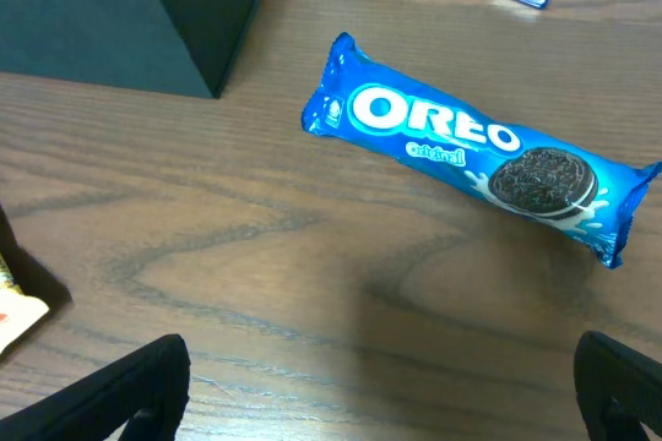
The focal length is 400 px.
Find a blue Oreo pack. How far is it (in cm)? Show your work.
Position in the image: (519, 169)
Edges: (324, 72), (633, 211)
Apparent size = √((633 − 324)² + (211 − 72)²) = 339 px
Physical size ≈ 16.9 cm
Depth = focal length × physical size / apparent size = 400 × 16.9 / 339 = 19.9 cm
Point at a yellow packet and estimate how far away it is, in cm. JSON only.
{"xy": [15, 310], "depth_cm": 18.6}
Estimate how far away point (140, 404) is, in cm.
8.1
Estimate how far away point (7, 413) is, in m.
0.18
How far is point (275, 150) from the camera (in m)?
0.24
